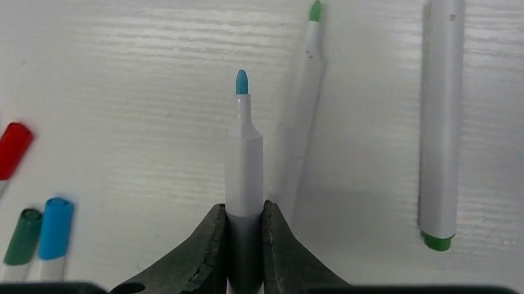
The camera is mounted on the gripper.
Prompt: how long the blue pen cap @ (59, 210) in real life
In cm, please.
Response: 3.2cm

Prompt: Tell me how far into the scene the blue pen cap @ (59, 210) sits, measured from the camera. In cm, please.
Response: 19.3cm

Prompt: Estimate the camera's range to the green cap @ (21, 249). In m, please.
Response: 0.203m

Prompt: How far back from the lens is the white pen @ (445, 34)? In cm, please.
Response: 13.6cm

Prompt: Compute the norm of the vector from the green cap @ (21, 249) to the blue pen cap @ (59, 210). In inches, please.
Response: 1.4in

